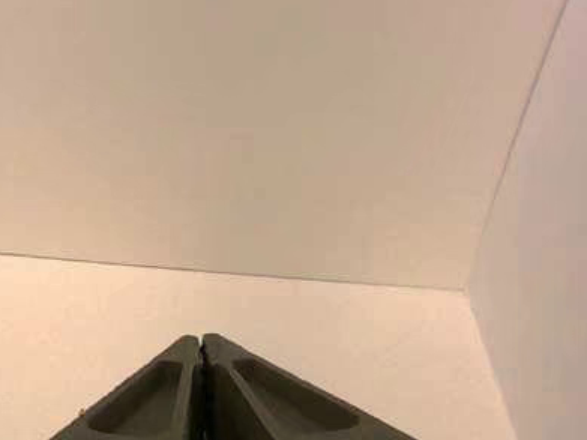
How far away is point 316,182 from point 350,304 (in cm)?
13.9

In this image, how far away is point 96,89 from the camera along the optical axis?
0.589 m

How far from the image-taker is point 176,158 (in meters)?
0.631

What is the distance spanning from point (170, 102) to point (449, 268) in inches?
13.33

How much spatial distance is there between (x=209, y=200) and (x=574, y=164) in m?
0.320

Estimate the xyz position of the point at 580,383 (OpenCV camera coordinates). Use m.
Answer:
(0.206, 0.122, 0.514)

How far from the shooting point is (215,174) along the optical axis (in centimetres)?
64.2

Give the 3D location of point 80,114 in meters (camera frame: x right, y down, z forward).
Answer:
(-0.208, -0.103, 0.601)

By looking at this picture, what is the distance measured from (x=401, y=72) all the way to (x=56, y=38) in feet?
1.021

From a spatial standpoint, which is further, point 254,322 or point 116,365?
point 254,322

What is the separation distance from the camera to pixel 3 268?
0.665 metres

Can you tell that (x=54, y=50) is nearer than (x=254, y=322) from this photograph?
Yes

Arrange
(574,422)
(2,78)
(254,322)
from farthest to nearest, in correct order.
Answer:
(254,322)
(2,78)
(574,422)

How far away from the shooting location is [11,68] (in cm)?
57.2

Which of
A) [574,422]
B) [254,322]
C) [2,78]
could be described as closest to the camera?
[574,422]

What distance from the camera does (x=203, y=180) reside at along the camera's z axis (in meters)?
0.645

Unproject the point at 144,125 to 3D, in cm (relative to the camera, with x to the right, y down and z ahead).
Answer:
(-14.5, -9.2, 60.9)

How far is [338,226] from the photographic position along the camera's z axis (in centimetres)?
67.9

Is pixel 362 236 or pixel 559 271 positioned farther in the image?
pixel 362 236

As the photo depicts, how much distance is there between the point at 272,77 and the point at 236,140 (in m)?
0.070

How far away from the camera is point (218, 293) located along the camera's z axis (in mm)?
681

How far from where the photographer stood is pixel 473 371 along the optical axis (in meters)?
0.640

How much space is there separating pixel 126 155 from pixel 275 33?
0.185 metres
